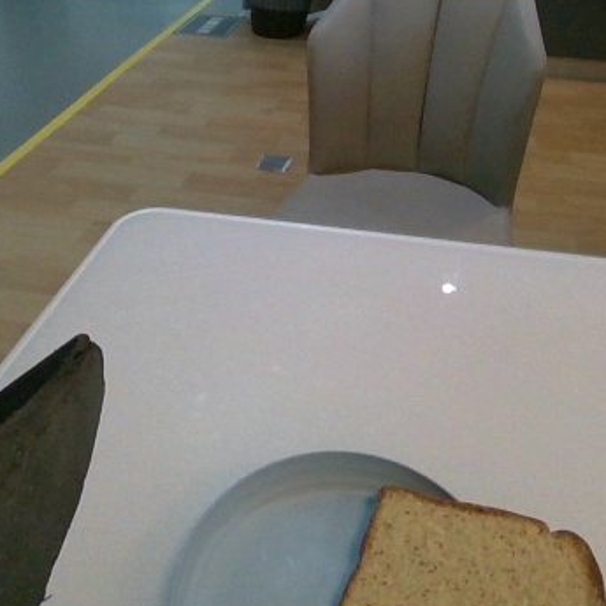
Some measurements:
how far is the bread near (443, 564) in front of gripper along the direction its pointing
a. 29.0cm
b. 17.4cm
b. 17.4cm

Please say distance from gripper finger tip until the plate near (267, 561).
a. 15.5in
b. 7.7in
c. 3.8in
a. 15.5in

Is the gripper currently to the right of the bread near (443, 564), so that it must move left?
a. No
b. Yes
a. No

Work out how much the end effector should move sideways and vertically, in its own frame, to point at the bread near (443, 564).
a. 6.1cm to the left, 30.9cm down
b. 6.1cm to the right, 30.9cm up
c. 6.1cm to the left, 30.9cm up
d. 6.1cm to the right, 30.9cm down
d. 6.1cm to the right, 30.9cm down

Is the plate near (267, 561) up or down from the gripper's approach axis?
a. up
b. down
b. down

